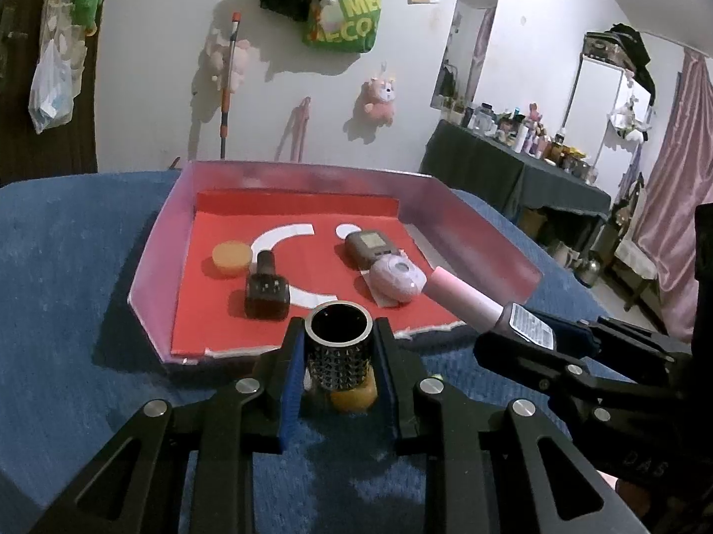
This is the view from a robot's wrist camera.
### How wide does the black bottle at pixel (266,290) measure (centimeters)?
About 3.3 centimeters across.

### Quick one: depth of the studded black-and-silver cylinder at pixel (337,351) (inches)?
The depth is 4.1 inches.

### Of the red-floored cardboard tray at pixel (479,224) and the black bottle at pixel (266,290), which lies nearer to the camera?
I'd say the black bottle.

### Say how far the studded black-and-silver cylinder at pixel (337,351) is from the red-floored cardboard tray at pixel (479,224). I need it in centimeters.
27.6 centimeters or so.

